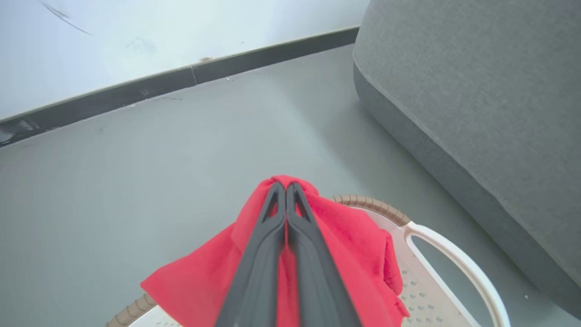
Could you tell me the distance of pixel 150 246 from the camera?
0.364 meters

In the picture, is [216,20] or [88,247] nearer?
[88,247]

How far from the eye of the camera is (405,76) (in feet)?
1.048

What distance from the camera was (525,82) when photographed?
21.1 cm

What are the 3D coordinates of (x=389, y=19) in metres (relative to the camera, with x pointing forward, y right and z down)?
(0.311, 0.141, -0.223)

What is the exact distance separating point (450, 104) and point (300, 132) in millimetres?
303

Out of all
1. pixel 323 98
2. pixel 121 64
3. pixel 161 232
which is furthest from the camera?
pixel 323 98

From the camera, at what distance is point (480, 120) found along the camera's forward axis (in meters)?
0.259

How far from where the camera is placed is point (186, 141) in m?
0.478

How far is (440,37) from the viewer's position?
263mm

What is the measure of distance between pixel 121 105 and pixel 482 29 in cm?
64.6

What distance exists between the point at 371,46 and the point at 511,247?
35.8cm

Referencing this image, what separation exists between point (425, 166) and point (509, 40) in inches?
7.56

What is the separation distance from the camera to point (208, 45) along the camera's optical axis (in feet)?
1.602

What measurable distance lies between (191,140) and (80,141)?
237 mm

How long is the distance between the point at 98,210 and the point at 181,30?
1.258 ft

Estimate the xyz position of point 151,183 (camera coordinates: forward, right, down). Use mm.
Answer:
(422, -272, 19)

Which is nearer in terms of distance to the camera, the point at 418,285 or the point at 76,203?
the point at 418,285

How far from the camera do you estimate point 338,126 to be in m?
0.539

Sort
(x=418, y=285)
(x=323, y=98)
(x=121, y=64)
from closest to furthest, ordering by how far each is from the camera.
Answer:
(x=418, y=285)
(x=121, y=64)
(x=323, y=98)

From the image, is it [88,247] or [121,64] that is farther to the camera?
[121,64]

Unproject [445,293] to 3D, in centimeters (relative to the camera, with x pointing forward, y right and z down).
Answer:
(19.6, 14.1, 10.9)

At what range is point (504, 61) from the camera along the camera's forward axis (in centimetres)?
22.1
